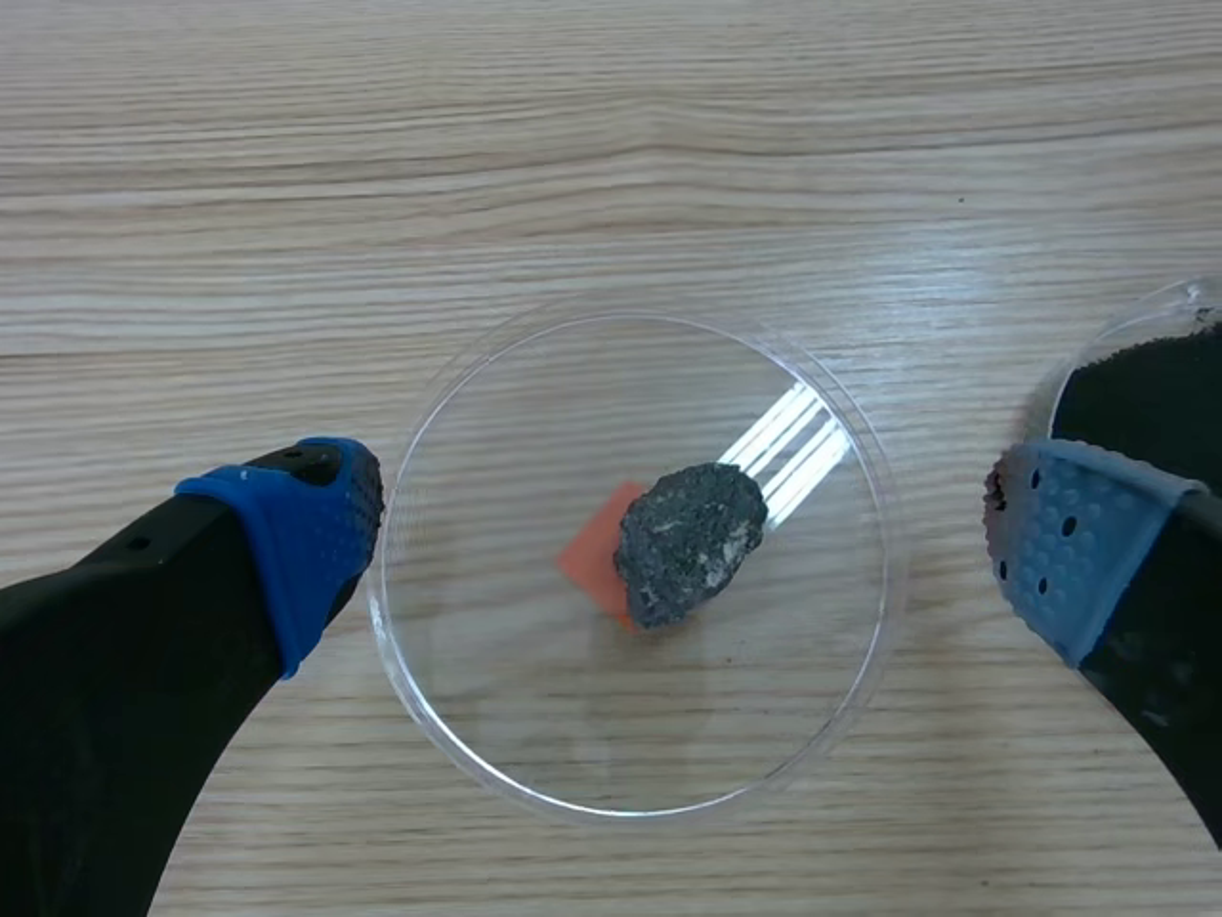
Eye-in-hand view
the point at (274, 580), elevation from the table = 53 mm
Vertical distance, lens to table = 140 mm
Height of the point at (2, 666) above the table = 83 mm
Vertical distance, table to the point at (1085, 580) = 52 mm
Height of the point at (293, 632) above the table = 46 mm
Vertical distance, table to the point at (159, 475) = 0 mm
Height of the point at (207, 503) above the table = 61 mm
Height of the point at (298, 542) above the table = 50 mm
